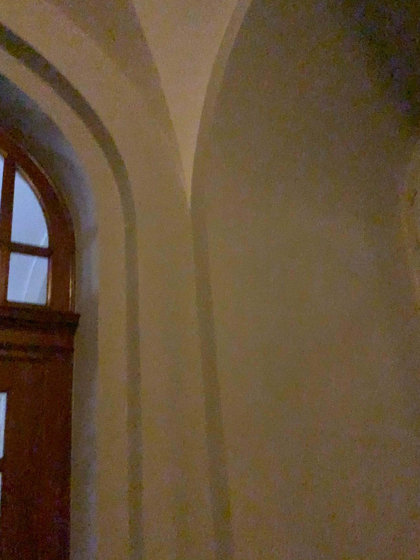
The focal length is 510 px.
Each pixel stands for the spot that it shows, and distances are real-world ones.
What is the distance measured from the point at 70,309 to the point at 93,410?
590mm

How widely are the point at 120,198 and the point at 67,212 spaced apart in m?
0.36

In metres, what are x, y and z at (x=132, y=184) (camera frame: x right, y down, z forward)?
(-0.42, -0.53, 2.81)

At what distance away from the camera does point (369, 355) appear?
289 cm

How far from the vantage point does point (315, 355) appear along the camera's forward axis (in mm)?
2732

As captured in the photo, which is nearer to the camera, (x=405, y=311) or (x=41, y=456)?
(x=41, y=456)

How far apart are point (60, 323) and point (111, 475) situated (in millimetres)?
863

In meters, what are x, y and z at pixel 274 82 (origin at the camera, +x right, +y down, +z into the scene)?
(0.37, -1.12, 2.93)

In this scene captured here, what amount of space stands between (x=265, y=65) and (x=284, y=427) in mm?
1952

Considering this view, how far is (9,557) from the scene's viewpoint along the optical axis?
231cm

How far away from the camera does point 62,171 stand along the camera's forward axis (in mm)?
2944

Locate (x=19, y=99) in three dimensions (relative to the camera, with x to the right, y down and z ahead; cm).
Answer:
(-106, -100, 286)

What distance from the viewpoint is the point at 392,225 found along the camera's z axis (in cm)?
334

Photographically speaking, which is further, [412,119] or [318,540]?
[412,119]

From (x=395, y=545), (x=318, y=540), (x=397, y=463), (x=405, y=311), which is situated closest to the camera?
(x=318, y=540)

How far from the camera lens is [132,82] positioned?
292 cm

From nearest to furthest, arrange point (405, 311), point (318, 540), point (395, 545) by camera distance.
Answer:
point (318, 540) < point (395, 545) < point (405, 311)

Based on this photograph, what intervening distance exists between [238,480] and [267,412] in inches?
13.8

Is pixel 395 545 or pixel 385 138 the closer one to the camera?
pixel 395 545

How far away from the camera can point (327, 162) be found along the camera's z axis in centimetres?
318

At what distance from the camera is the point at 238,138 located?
116 inches

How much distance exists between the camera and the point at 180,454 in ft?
7.81

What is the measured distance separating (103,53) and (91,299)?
1409mm
